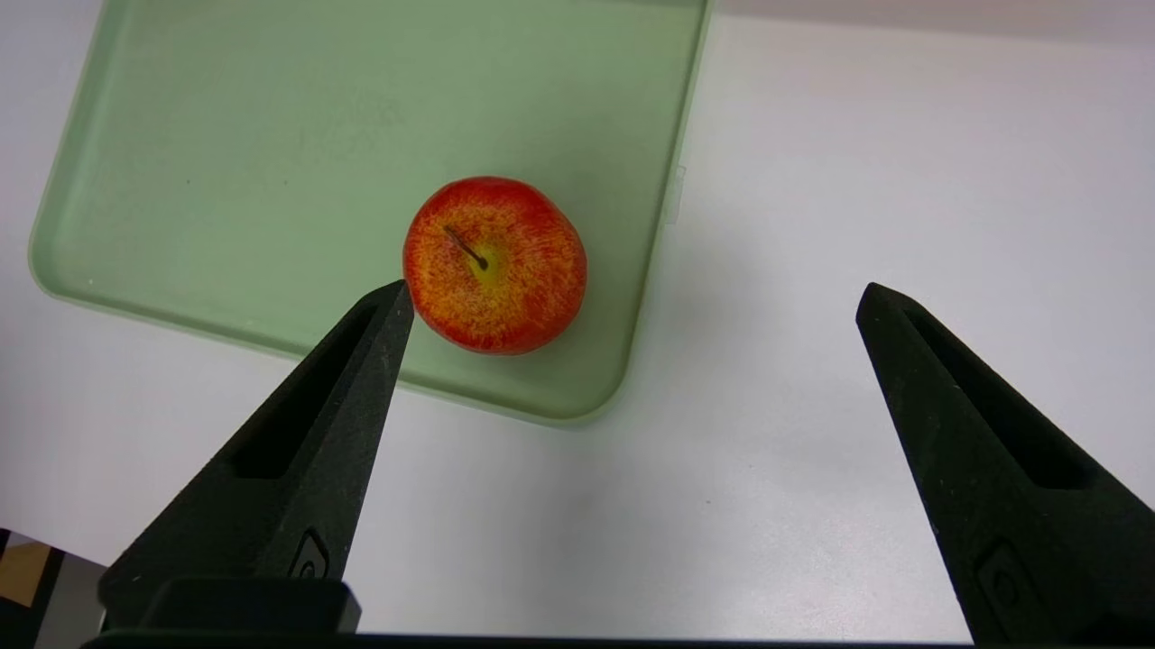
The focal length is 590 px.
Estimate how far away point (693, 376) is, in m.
0.283
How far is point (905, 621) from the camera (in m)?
0.251
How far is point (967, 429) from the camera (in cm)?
8.2
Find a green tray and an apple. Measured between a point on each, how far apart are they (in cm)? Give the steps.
Green tray: at (278, 118), depth: about 34.6 cm
Apple: at (494, 253), depth: about 24.0 cm
Offset across the image: about 17.3 cm
Depth offset = 34.6 - 24.0 = 10.6 cm
Total distance = sqrt(offset across the image^2 + depth offset^2) = sqrt(17.3^2 + 10.6^2) = 20.3 cm
